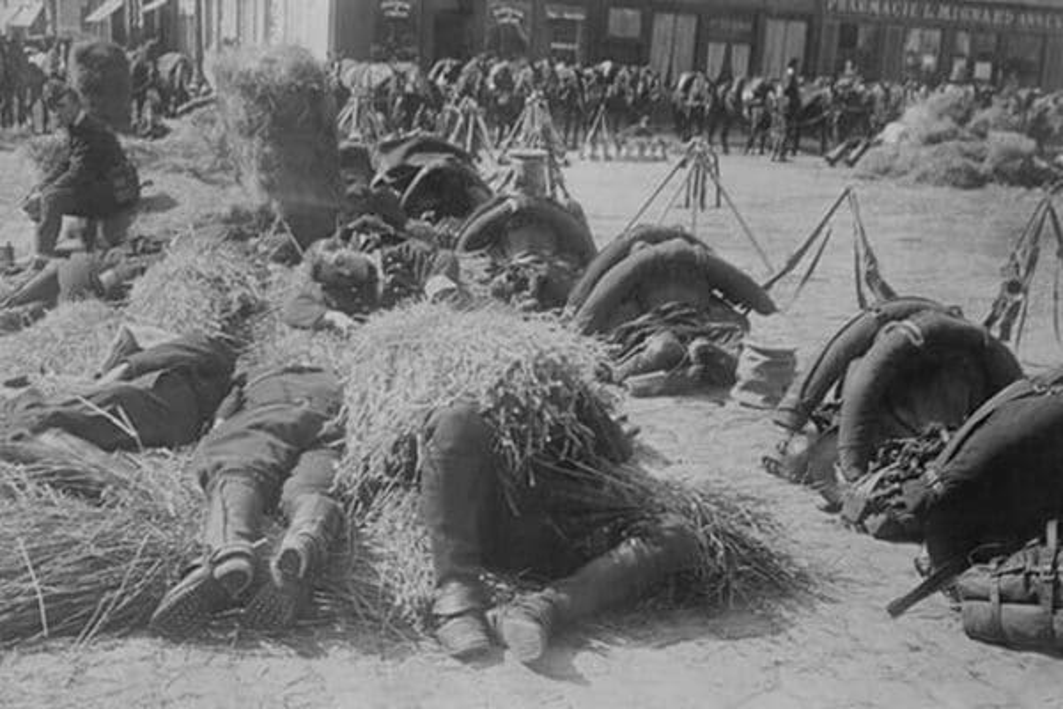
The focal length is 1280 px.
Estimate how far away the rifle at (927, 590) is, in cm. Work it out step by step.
Opposite edges: (886, 613), (968, 560)
Real size ≈ 33.8 cm
Apparent size = sqrt((968 - 886)^2 + (613 - 560)^2) = 98 px
Depth = focal length * real size / apparent size = 1280 * 33.8 / 98 = 441.5 cm
